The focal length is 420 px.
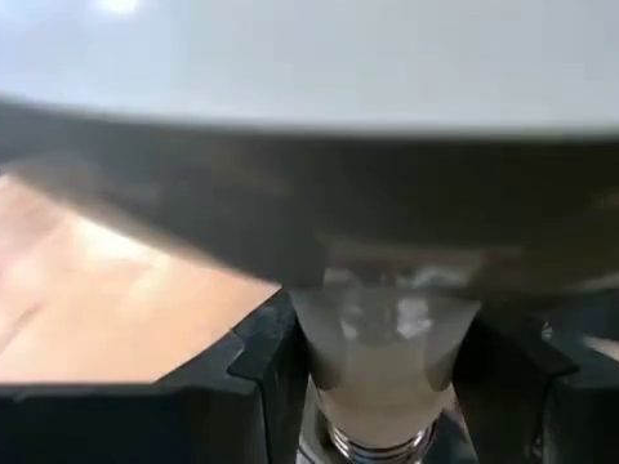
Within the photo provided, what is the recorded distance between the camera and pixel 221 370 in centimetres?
6.5

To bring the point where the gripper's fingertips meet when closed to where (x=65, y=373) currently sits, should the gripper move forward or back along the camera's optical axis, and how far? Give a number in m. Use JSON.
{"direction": "forward", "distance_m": 0.111}

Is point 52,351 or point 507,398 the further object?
point 52,351

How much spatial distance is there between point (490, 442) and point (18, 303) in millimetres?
278

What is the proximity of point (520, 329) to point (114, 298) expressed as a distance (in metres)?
0.242

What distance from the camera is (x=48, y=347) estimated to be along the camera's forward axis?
233mm

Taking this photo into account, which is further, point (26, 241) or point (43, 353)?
point (26, 241)

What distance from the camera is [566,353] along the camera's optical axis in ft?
0.208

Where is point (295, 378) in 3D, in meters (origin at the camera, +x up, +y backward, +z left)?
(-0.031, -0.089, 0.003)

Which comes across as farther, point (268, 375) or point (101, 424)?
point (268, 375)

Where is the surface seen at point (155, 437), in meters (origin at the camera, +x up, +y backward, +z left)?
(-0.019, -0.039, 0.014)

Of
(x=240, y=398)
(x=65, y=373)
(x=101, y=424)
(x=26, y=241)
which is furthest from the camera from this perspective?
(x=26, y=241)

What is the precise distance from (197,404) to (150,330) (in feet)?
0.677

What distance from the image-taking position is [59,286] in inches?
10.59

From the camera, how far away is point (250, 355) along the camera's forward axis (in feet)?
0.229

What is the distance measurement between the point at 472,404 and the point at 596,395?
0.125 ft

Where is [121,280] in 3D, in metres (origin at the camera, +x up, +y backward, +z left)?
(-0.030, -0.269, 0.116)

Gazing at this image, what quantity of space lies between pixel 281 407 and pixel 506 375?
41mm

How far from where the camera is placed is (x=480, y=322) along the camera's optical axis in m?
0.077

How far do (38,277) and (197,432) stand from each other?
0.279 metres

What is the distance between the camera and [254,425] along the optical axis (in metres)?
0.066

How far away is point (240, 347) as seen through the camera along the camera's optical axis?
7.3 centimetres

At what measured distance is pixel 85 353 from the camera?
0.228 meters

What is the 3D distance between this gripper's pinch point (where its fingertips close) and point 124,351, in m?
0.172

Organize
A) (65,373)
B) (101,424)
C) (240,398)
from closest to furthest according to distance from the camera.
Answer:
1. (101,424)
2. (240,398)
3. (65,373)

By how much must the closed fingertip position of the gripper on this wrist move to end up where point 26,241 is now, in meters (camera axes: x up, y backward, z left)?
(0.012, -0.198, 0.215)
